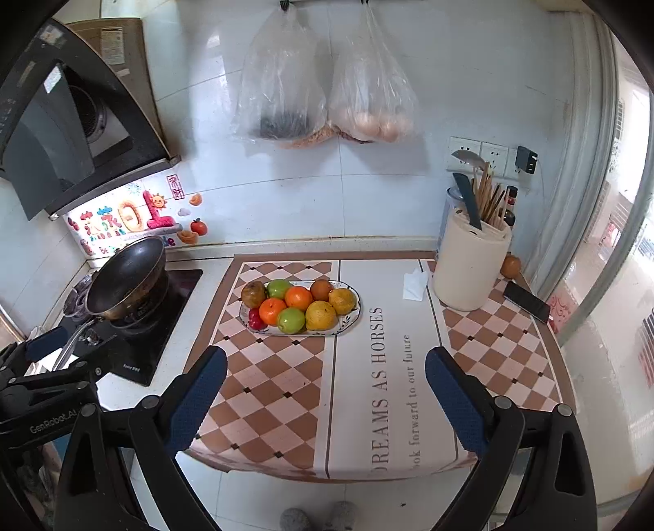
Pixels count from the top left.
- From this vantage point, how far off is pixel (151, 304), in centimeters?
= 54.4
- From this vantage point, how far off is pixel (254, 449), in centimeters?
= 35.5
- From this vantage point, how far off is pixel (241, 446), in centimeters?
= 35.9
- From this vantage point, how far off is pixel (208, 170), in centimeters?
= 56.8
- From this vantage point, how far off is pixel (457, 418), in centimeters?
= 7.8
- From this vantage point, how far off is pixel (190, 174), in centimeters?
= 57.3
